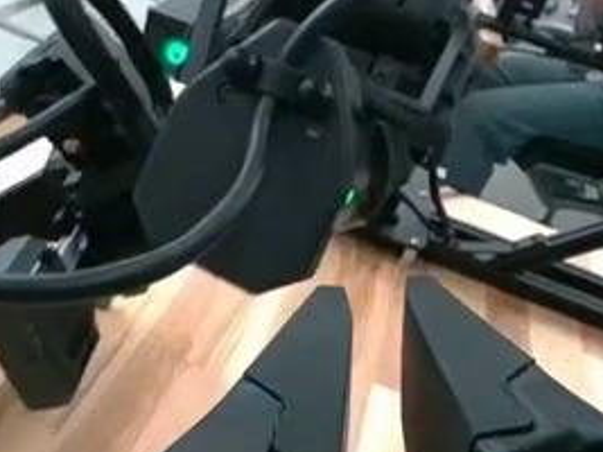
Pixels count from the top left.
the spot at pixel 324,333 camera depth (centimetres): 8.5
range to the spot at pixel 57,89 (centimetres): 27.2
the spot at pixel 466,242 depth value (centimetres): 74.5
